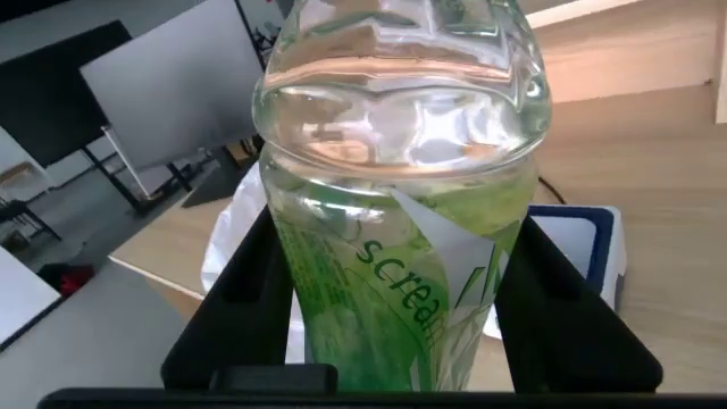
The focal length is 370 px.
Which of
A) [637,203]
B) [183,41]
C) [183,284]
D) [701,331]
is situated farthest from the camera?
[183,41]

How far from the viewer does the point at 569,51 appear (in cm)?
55.9

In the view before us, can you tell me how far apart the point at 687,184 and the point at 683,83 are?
219 mm

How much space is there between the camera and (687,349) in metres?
0.271

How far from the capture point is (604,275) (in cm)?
26.4

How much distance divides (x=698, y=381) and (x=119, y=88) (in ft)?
4.112

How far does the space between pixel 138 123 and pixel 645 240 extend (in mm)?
1189

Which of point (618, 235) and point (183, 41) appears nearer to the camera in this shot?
point (618, 235)

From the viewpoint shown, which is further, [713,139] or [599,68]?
[599,68]

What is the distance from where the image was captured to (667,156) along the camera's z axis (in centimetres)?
42.4

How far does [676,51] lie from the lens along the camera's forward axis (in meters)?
0.492

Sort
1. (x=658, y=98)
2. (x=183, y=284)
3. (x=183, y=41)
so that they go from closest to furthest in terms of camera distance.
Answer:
(x=658, y=98) < (x=183, y=284) < (x=183, y=41)

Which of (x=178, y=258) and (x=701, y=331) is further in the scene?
(x=178, y=258)

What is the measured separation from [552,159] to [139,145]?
1.114 metres

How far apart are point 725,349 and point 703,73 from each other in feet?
1.344

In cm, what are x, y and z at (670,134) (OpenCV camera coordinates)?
(37.8, -8.6, 44.9)

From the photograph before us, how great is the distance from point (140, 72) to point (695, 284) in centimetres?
114.4

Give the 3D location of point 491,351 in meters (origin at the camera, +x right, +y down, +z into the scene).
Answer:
(0.115, 0.132, 0.330)

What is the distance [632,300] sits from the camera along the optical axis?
31.4 centimetres

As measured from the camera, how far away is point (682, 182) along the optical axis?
38.9 centimetres

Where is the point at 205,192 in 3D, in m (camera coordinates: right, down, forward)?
(-0.440, -0.033, 1.030)

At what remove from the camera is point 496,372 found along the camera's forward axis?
31.4 centimetres

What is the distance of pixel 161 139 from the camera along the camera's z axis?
104.4 centimetres
